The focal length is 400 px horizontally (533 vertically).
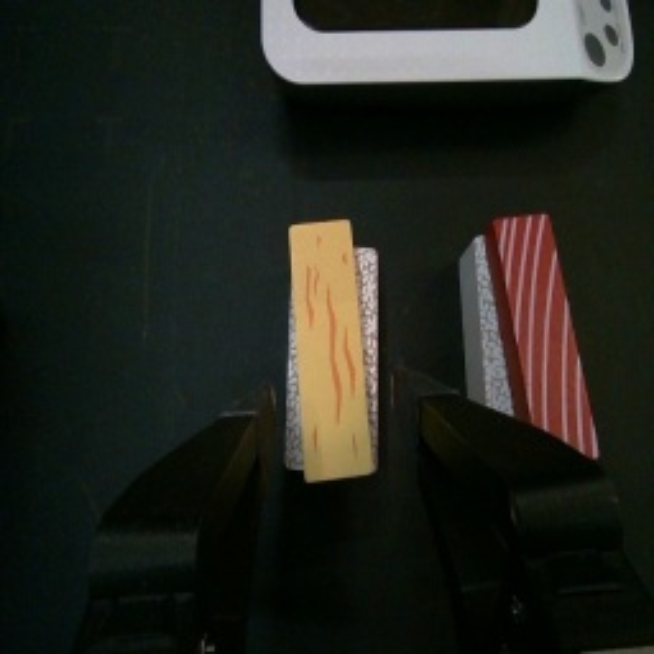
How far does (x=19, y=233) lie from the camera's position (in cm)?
18.0

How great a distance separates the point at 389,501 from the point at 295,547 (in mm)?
41

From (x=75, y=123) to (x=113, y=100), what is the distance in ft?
0.065

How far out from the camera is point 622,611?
0.209 feet

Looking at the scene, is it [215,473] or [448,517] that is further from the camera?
[448,517]

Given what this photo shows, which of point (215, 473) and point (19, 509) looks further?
point (19, 509)

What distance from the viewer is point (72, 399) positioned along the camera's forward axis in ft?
0.554

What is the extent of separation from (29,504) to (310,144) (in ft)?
0.552

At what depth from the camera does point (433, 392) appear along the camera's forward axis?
0.120 meters

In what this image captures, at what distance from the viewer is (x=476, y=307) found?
165 mm

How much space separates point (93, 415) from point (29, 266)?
0.061m

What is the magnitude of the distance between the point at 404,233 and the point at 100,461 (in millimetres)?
151

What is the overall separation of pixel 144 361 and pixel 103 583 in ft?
0.366

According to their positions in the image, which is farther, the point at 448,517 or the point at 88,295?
the point at 88,295

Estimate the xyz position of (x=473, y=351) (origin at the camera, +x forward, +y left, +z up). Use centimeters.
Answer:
(16.7, -6.5, -0.7)

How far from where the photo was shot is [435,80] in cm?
17.4

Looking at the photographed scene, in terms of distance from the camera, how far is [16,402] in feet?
0.553

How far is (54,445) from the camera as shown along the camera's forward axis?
6.53 inches

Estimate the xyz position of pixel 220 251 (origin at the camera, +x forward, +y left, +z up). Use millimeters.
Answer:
(179, 45, 27)

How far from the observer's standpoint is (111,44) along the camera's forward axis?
19.7 centimetres

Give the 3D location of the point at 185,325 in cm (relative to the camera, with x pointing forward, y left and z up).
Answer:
(17.4, 5.9, 0.2)

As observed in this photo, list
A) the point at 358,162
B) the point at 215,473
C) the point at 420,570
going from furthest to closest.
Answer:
1. the point at 358,162
2. the point at 420,570
3. the point at 215,473

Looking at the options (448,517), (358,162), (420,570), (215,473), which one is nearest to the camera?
(215,473)
